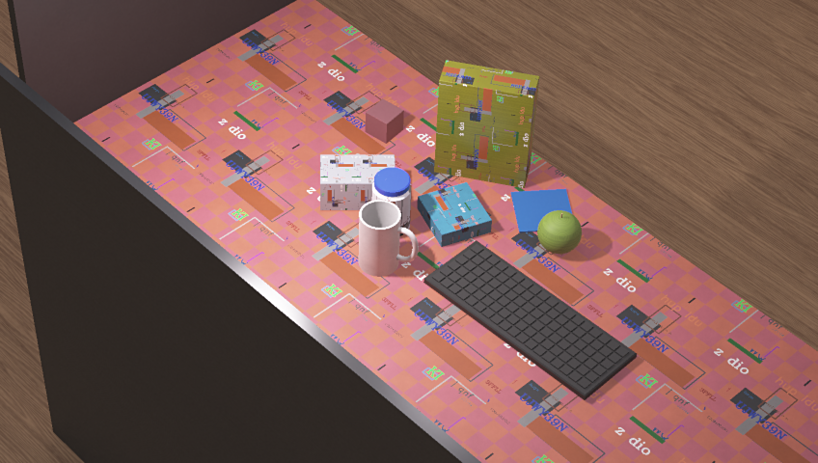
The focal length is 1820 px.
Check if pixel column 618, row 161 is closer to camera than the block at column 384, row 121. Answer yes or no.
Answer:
no
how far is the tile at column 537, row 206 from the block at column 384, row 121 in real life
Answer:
I'd say 0.32 m.
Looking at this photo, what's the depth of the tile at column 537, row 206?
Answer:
3.22 m.
